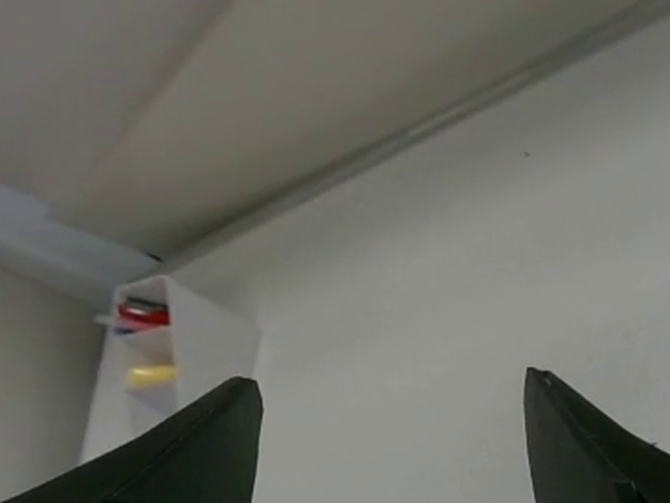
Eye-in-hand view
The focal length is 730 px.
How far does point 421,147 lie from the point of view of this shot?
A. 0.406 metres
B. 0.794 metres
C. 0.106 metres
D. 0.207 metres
B
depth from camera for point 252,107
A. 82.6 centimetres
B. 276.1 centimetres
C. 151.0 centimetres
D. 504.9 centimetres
A
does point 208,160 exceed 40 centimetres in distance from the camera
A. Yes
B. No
A
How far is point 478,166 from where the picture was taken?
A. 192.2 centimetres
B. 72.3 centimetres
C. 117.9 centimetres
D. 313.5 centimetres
B
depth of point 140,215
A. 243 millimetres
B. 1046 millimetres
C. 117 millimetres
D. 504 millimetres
B
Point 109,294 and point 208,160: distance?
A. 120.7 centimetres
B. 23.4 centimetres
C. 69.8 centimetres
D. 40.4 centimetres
D
